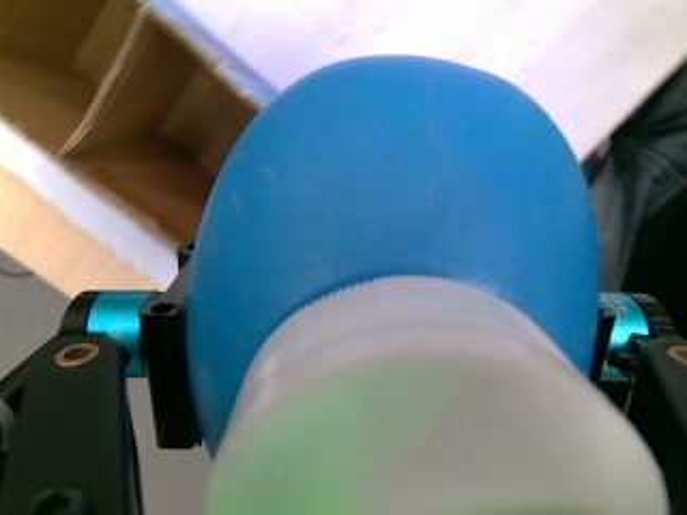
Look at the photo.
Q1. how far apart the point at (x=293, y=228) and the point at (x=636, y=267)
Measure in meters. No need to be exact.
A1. 0.49 meters

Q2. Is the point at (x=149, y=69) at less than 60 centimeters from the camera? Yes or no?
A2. Yes

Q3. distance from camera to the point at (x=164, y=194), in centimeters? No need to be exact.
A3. 32 centimeters

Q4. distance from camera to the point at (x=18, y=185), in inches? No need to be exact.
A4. 17 inches

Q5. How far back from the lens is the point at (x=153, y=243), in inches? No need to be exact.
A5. 18 inches

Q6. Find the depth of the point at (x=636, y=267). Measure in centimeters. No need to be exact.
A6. 48 centimeters

